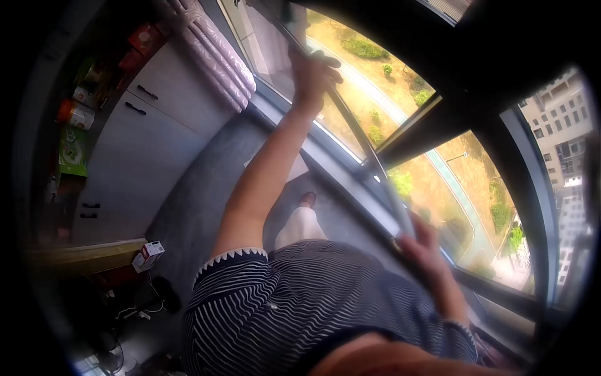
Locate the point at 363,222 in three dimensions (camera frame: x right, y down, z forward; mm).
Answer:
(399, 273, 1221)

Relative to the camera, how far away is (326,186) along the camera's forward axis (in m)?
1.222

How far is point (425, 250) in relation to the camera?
250mm

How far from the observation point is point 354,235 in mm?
1224

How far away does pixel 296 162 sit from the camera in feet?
3.187

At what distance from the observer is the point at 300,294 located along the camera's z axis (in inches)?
7.50

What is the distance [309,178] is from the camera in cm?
121.4

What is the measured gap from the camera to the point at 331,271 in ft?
0.797

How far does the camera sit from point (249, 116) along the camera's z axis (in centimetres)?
133.3

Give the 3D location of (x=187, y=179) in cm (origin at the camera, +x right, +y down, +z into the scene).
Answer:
(-87.2, -1.9, 126.6)

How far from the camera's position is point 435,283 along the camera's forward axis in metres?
0.254

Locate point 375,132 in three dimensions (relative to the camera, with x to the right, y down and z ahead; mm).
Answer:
(3849, -2637, 9654)
